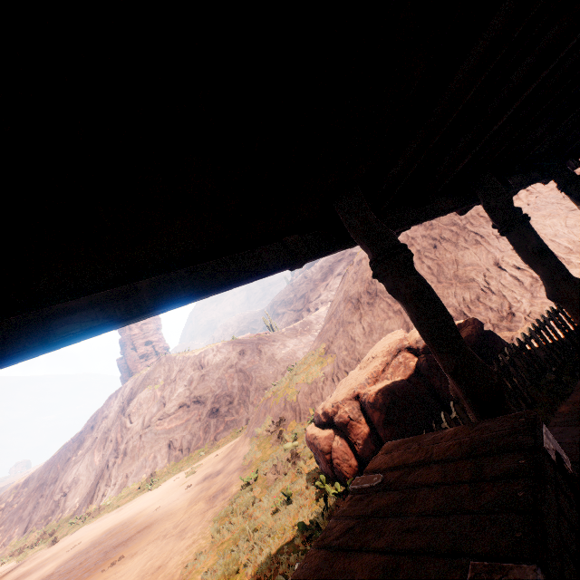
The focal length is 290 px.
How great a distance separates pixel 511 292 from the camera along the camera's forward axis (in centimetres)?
1036

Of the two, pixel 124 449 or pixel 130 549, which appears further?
pixel 124 449

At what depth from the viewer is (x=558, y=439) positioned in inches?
100

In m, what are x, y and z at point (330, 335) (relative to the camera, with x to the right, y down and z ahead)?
(2.58, 2.93, 18.55)

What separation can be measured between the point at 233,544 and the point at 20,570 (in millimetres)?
22380

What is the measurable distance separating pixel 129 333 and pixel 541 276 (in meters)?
73.1

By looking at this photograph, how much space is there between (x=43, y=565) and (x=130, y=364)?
166ft

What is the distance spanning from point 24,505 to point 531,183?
6053 centimetres

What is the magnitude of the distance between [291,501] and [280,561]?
6.57 feet

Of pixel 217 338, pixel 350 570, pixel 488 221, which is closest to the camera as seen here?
pixel 350 570

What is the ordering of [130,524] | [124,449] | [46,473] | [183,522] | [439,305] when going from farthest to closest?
[46,473]
[124,449]
[130,524]
[183,522]
[439,305]

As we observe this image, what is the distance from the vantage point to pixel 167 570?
22.2ft

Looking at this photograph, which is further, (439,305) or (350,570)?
(439,305)

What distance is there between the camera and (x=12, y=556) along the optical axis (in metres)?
27.0

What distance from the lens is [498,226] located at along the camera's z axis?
148 inches

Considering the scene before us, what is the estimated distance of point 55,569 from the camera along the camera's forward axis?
1291 centimetres

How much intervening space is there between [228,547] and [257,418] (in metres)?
11.7

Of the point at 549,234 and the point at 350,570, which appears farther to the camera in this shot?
the point at 549,234

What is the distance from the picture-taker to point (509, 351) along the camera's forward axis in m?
5.39

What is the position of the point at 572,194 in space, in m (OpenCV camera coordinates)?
(4.95, -1.68, 5.09)

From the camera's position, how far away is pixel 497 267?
11211 mm

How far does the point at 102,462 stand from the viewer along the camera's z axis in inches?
1250

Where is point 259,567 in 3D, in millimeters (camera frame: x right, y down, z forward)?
(-469, 4295, 4484)
